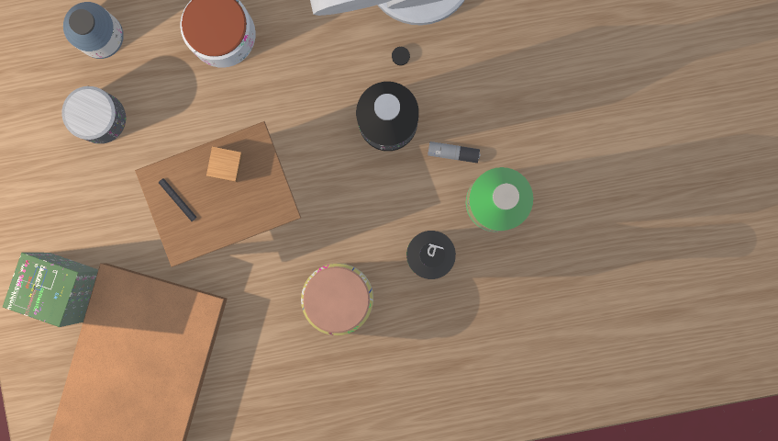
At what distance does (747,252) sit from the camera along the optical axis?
2961mm

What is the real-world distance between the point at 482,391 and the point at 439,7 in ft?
1.619

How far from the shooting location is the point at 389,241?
2963mm

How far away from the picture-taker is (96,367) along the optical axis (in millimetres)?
2899

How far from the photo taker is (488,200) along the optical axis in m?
2.731

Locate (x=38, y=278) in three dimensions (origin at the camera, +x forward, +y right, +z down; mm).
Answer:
(2740, -417, 69)

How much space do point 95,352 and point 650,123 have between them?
0.765m

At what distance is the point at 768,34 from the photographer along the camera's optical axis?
296.5 cm

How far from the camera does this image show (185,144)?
2.966 m

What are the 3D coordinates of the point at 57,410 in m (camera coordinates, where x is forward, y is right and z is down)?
(2.961, -0.426, 0.243)

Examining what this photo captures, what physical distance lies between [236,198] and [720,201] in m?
0.629

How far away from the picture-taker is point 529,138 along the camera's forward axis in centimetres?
296.4

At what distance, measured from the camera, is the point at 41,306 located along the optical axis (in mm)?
2739

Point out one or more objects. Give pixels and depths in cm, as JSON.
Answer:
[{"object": "can", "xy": [94, 115], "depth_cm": 284.4}]

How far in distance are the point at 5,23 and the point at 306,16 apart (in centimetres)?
38.7
